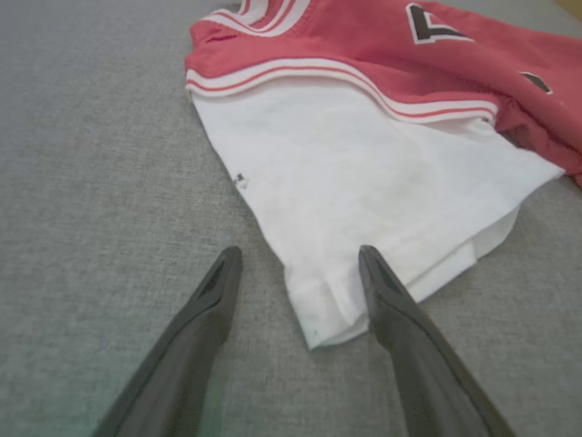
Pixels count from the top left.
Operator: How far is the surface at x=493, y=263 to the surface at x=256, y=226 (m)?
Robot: Looks like 0.092m.
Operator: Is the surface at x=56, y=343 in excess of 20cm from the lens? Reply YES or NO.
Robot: NO
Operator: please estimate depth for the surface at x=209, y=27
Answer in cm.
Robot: Maybe 17.3cm.
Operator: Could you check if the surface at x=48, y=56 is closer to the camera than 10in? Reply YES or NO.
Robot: YES
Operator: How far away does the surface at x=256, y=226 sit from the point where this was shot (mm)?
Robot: It's 107mm away.
